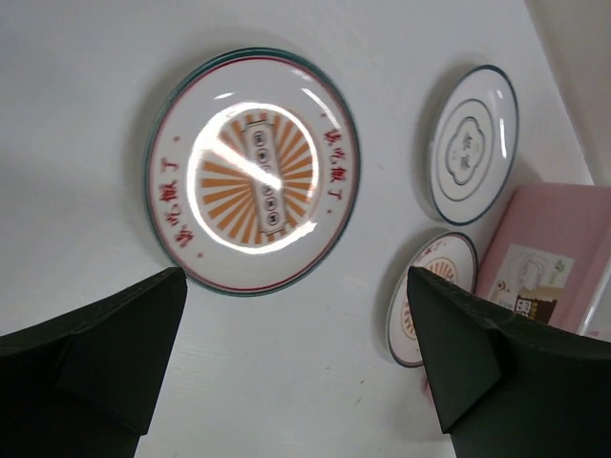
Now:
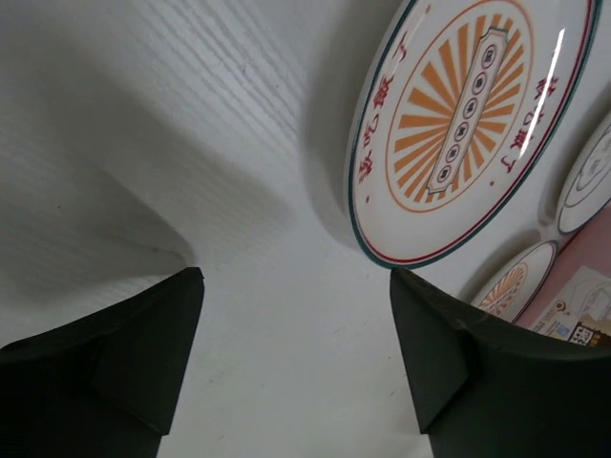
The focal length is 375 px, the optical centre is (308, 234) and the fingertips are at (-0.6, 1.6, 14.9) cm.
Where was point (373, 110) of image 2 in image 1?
[166, 204]
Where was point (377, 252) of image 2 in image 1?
[234, 288]
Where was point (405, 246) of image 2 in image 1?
[265, 275]
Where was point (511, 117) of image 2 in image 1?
[314, 164]
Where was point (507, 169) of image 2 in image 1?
[337, 197]
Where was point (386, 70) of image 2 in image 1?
[160, 181]
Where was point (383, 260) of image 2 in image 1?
[245, 292]
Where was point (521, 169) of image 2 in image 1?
[349, 194]
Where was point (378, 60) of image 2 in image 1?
[145, 181]
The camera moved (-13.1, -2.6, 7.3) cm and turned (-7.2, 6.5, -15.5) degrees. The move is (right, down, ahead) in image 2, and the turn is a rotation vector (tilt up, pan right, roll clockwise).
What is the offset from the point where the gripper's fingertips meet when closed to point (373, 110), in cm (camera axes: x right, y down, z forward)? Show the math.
In image 1: (166, 204)
Lens distortion: small
With the camera's turn undone = (166, 204) rotated by (7.2, -6.5, 15.5) degrees = (132, 107)
Shift in x = 132 - 373 = -241 px
Pixels from centre = 132 - 308 = -176 px
Depth = (focal length * move right - pixels from centre * move ahead) / shift = (375 * (-13.1) - (-176) * 7.3) / (-241) = (-4912.5 - (-1284.8)) / (-241) = -3627.7 / (-241) = 15.1 cm
Right of the camera = (x - centre x) * depth / focal length = (373 - 308) * 15.1 / 375 = 2.6 cm
Down from the camera = (y - centre y) * depth / focal length = (110 - 234) * 15.1 / 375 = -5.0 cm
From the fingertips = (right, down, depth) - fingertips = (2.6, -5.0, 15.1) - (-0.6, 1.6, 14.9) = (3.2, -6.6, 0.2) cm
Between the fingers? no
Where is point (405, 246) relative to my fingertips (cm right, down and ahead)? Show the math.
In image 1: (265, 275)
Lens distortion: small
With the camera's turn undone = (265, 275) rotated by (7.2, -6.5, 15.5) degrees = (219, 210)
Shift in x = 219 - 405 = -186 px
Pixels from centre = 219 - 308 = -89 px
Depth = (focal length * move right - pixels from centre * move ahead) / shift = (375 * (-13.1) - (-89) * 7.3) / (-186) = (-4912.5 - (-649.7)) / (-186) = -4262.8 / (-186) = 22.9 cm
Right of the camera = (x - centre x) * depth / focal length = (405 - 308) * 22.9 / 375 = 5.9 cm
Down from the camera = (y - centre y) * depth / focal length = (246 - 234) * 22.9 / 375 = 0.7 cm
From the fingertips = (right, down, depth) - fingertips = (5.9, 0.7, 22.9) - (-0.6, 1.6, 14.9) = (6.5, -0.9, 8.0) cm
Between the fingers? no
